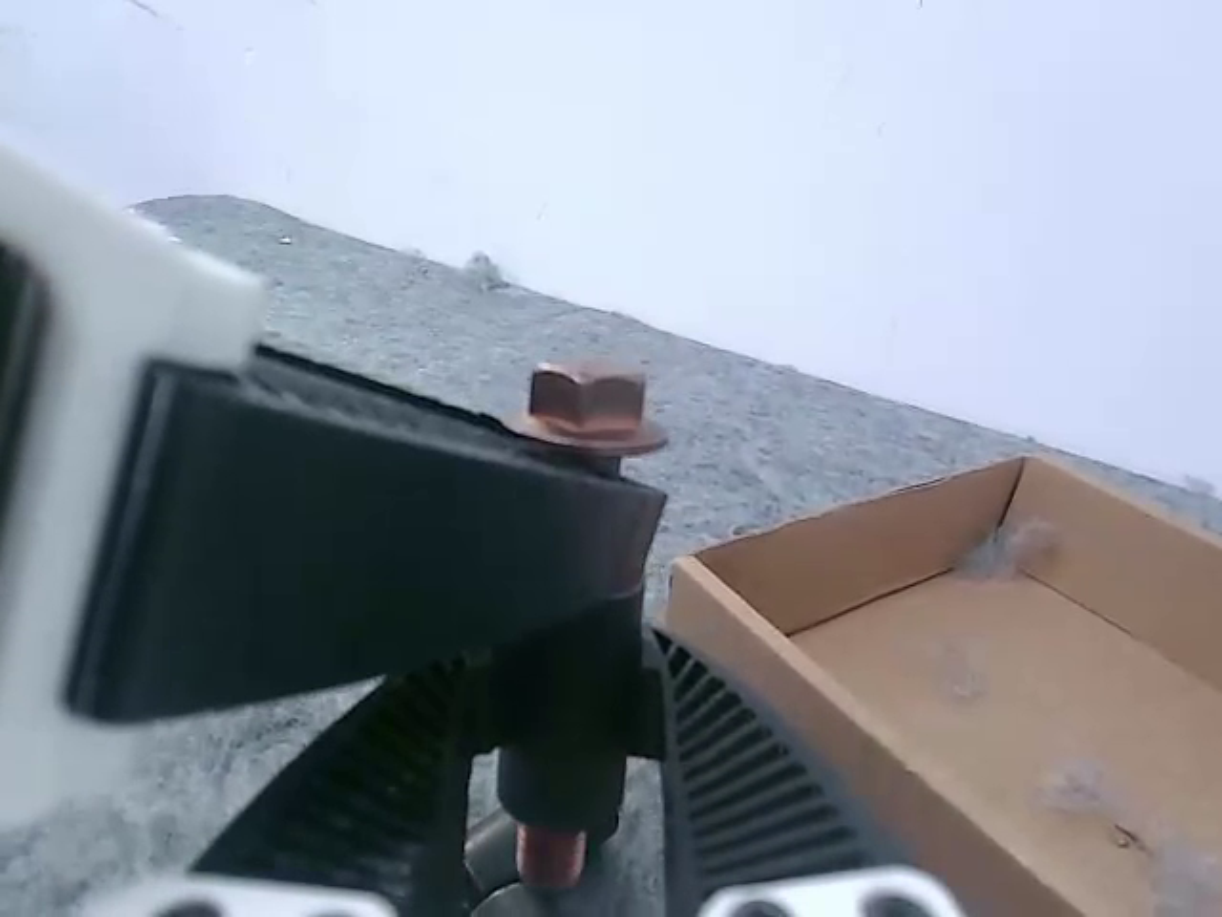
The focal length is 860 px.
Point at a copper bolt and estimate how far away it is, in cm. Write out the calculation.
Location: (587, 405)
Endpoints: (532, 392), (651, 421)
Size in pixels = sqrt((651 - 532)**2 + (421 - 392)**2) = 122 px
Real size ~ 1.6 cm
Distance = focal length * real size / size in pixels = 860 * 1.6 / 122 = 11.3 cm
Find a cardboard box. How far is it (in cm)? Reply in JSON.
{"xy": [846, 612], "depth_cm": 26.6}
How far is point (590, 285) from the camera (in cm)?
51.2
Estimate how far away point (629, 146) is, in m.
0.468
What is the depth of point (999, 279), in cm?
39.9
